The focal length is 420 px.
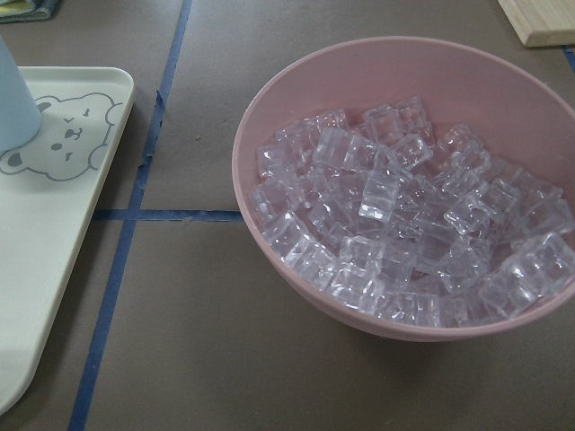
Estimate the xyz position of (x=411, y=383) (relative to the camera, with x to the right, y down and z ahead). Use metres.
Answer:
(0.077, 0.103, 0.258)

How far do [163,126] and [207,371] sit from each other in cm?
22.1

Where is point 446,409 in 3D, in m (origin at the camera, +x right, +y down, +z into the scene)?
(0.095, 0.115, 0.250)

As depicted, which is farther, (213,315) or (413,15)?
(413,15)

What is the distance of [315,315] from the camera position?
0.283 m

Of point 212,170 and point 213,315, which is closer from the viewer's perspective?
point 213,315

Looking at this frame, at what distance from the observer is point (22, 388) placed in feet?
0.840

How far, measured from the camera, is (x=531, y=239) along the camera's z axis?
23.5 centimetres

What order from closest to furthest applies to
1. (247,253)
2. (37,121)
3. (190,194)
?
(247,253) → (190,194) → (37,121)

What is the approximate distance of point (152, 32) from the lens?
0.451m

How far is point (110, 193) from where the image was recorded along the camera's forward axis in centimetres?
34.0

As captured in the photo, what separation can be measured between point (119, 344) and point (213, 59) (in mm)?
288

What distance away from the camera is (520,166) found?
28.1cm

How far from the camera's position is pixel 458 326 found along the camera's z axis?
0.679 feet

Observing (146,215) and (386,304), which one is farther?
(146,215)

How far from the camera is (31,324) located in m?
0.282

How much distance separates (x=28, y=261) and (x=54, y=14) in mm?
321

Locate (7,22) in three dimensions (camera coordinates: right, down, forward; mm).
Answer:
(-317, -221, 469)

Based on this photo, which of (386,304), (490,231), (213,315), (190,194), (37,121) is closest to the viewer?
(386,304)

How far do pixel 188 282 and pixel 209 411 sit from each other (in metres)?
0.088

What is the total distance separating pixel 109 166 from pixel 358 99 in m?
0.208

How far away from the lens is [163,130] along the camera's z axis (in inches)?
14.76

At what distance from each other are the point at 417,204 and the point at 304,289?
12.0 cm
